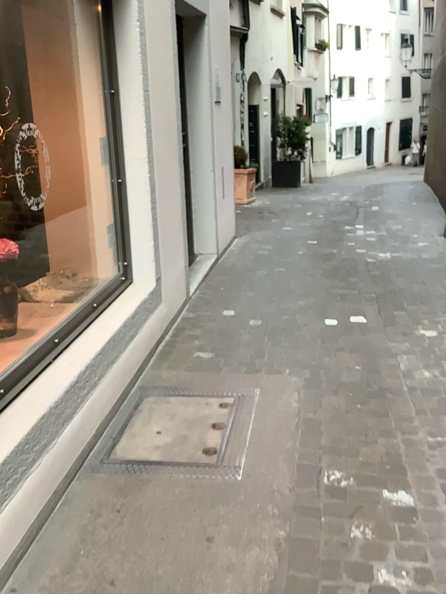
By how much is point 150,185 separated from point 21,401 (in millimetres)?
1827

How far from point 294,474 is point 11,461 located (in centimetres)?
110

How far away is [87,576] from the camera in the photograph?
220 centimetres

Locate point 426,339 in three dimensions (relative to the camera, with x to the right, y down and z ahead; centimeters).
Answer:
(122, 26, 427)

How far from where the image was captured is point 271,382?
12.0ft

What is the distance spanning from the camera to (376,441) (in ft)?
9.90

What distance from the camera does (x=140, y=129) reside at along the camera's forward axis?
3.89m

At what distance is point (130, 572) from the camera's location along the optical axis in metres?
2.21

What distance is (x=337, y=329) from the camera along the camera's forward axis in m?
4.49

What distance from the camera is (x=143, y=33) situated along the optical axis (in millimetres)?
3805

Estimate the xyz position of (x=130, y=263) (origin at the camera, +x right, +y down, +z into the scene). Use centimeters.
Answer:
(-53, -19, 405)

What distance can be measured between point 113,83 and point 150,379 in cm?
161

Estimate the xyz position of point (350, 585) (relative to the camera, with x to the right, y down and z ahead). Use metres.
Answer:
(0.39, 0.87, 2.14)

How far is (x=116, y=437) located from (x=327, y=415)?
968mm

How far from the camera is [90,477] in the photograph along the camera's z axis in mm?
2769

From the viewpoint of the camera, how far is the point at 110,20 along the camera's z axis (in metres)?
3.75
